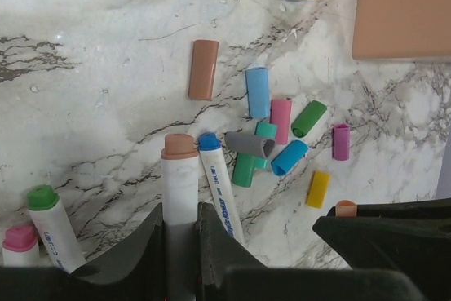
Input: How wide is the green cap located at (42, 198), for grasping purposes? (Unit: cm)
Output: 1.2 cm
